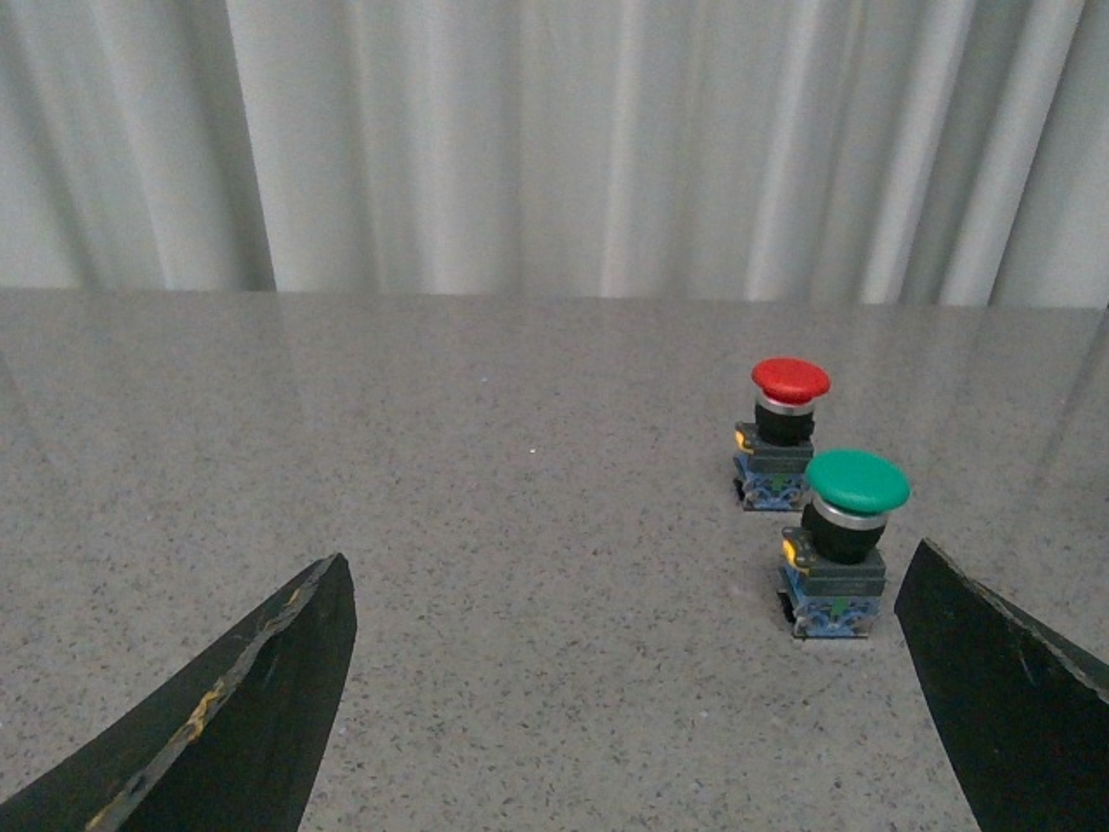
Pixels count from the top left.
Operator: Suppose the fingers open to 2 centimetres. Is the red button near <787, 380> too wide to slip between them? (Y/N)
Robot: Y
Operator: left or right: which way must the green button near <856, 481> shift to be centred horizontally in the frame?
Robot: Left
